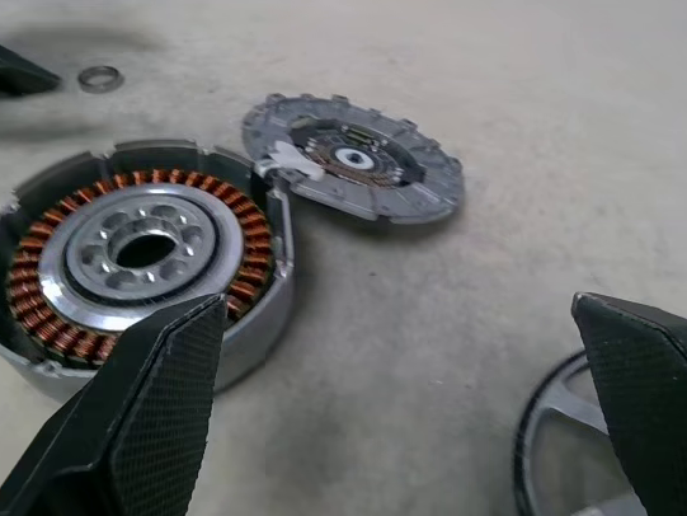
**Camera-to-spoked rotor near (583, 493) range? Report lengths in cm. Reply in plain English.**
It's about 13.1cm away.

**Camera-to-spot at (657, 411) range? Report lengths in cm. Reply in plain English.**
It's about 7.4cm away.

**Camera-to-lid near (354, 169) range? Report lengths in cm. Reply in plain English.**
It's about 18.7cm away.

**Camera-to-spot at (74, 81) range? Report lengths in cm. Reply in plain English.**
It's about 23.2cm away.

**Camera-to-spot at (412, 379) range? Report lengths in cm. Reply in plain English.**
It's about 15.0cm away.

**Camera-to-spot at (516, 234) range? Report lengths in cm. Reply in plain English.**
It's about 19.3cm away.

